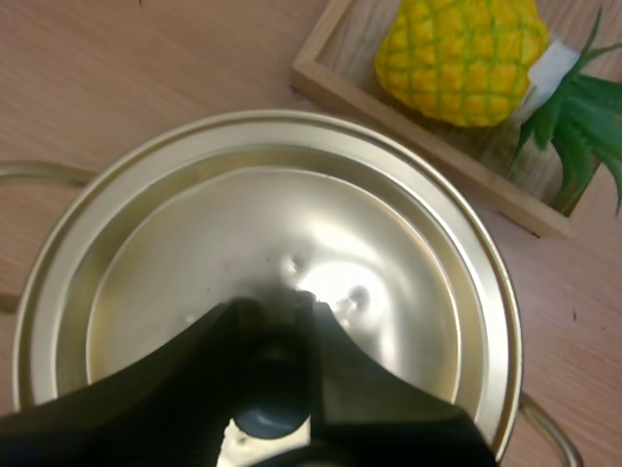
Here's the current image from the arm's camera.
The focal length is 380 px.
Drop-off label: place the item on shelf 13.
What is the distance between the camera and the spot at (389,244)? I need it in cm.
13.8cm
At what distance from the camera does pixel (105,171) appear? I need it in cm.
12.2cm
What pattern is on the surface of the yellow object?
A criss-cross diamond pattern
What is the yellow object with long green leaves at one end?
It is a pineapple, probably a toy one.
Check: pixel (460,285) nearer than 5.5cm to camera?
No
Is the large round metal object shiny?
Yes, it is shiny
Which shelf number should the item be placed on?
Shelf 13
